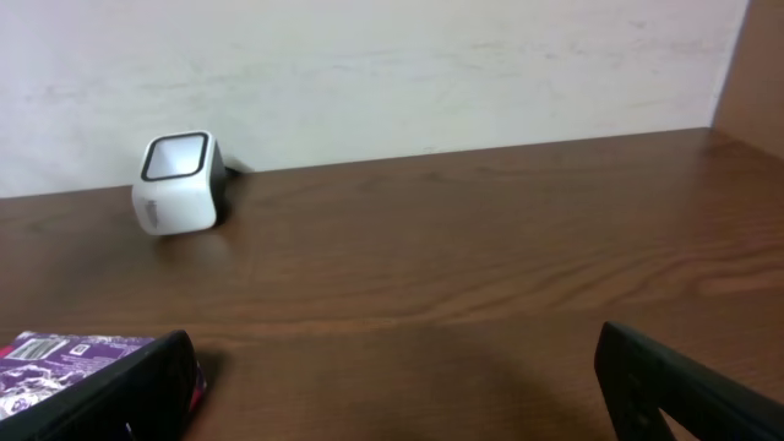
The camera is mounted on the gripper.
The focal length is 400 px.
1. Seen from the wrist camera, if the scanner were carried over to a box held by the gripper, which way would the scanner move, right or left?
Right
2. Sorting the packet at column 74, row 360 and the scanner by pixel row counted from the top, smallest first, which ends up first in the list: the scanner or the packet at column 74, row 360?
The scanner
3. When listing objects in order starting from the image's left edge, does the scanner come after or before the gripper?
Before
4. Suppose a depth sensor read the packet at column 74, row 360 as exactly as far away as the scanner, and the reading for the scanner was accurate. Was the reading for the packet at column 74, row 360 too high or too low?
Too high
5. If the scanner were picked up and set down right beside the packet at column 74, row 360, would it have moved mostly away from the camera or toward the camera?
Toward the camera
